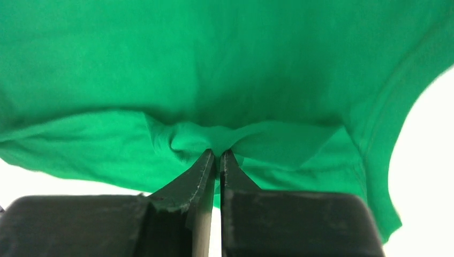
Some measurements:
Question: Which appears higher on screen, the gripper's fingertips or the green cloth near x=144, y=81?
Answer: the green cloth near x=144, y=81

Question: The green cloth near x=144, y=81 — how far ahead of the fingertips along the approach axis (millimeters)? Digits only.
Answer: 108

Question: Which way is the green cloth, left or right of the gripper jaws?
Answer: left

